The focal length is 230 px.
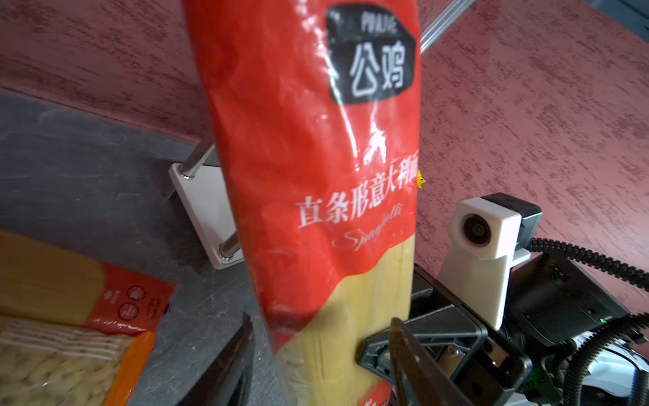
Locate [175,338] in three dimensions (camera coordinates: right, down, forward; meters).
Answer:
(-0.203, 0.177, 0.317)

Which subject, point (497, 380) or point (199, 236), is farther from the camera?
point (199, 236)

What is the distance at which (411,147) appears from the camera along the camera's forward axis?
0.088m

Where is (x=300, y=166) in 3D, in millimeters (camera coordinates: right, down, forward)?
(-6, -10, 67)

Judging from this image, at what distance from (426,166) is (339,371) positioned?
755 mm

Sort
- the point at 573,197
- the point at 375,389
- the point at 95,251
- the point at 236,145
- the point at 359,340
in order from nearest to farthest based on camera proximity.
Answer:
the point at 236,145
the point at 359,340
the point at 375,389
the point at 95,251
the point at 573,197

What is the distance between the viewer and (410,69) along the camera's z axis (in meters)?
0.075

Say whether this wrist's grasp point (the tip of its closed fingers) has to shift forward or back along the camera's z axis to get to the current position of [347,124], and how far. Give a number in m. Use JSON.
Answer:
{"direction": "back", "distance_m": 0.027}

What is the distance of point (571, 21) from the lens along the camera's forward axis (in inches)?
23.91

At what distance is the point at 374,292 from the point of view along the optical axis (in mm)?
114

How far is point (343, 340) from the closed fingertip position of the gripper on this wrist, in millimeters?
26

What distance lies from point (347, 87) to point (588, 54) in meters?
0.920

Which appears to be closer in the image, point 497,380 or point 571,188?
point 497,380

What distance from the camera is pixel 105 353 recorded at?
0.230 metres

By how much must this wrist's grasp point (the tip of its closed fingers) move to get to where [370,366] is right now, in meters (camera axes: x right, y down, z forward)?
(0.029, 0.039, 0.040)

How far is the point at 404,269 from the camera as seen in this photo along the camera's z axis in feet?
0.397

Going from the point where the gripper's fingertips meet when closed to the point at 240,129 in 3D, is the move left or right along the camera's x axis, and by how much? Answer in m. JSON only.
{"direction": "left", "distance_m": 0.021}

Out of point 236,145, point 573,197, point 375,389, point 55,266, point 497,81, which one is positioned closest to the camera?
point 236,145

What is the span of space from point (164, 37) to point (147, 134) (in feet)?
0.615

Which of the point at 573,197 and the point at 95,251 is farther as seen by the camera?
the point at 573,197

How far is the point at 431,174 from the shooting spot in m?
0.758

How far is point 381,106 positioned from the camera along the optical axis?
7.3cm

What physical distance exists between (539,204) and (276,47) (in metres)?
0.835

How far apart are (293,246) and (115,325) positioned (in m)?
0.307

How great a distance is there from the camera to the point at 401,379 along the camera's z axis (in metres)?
0.081

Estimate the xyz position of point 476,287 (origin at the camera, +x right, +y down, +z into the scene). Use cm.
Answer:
(11.2, 5.8, 16.5)

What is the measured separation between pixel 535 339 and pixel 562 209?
61.9 cm
